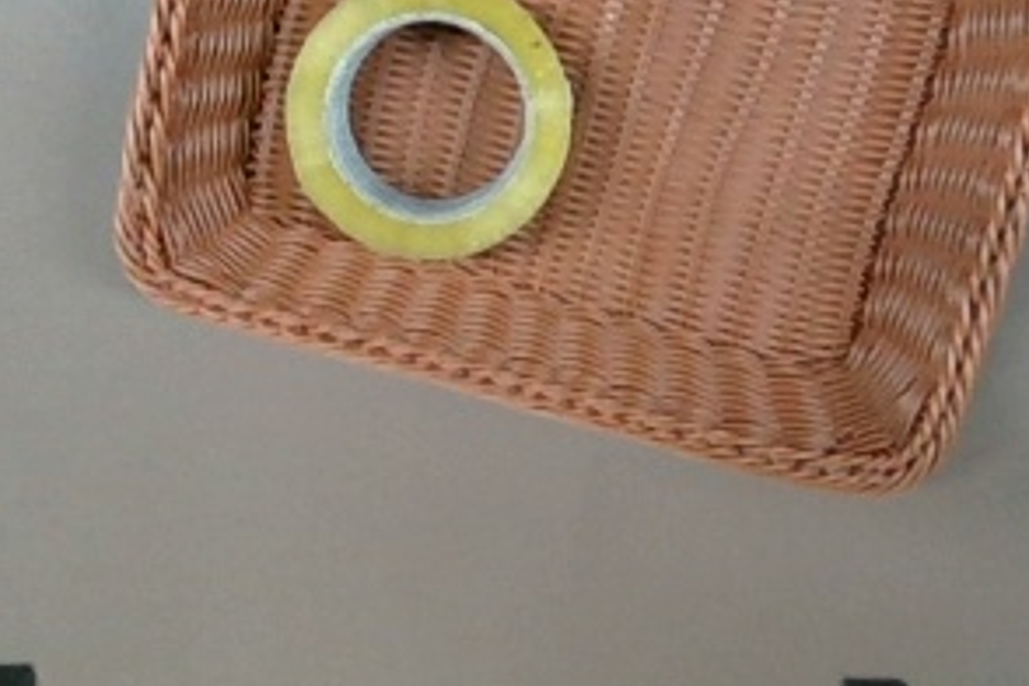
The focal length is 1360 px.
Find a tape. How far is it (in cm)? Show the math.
Position in the image: (411, 225)
Opposite edges: (288, 117), (572, 117)
Size in pixels = 572 - 288 = 284 px
Actual size ≈ 11.2 cm
Depth = focal length * actual size / size in pixels = 1360 * 11.2 / 284 = 53.6 cm
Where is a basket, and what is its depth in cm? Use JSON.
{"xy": [813, 29], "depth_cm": 57.1}
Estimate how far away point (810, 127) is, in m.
0.577
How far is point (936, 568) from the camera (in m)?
0.606
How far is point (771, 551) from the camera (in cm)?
60.8
